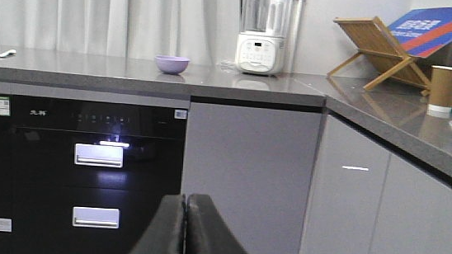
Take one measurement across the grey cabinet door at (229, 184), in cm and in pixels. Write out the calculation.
True span ≈ 46.2 cm
Endpoints: (184, 178), (307, 196)
Span in pixels = √((307 - 184)² + (196 - 178)²) = 124 px
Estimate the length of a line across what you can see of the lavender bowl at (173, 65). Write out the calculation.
True span ≈ 11.4 cm
Endpoints: (156, 64), (186, 66)
Span in pixels = √((186 - 156)² + (66 - 64)²) = 30 px
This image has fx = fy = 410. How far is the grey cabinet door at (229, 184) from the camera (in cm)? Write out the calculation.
Depth = focal length × true span / span in pixels = 410 × 46.2 / 124 = 152.8 cm
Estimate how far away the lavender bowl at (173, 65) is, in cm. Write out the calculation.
Depth = focal length × true span / span in pixels = 410 × 11.4 / 30 = 155.8 cm
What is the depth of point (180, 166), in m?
1.456
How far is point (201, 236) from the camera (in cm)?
9.1
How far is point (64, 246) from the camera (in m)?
1.523
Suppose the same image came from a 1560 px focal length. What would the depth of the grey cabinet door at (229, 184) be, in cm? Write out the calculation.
Depth = focal length × true span / span in pixels = 1560 × 46.2 / 124 = 581.2 cm
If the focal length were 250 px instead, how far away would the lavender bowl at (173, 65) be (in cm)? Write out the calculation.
Depth = focal length × true span / span in pixels = 250 × 11.4 / 30 = 95.0 cm
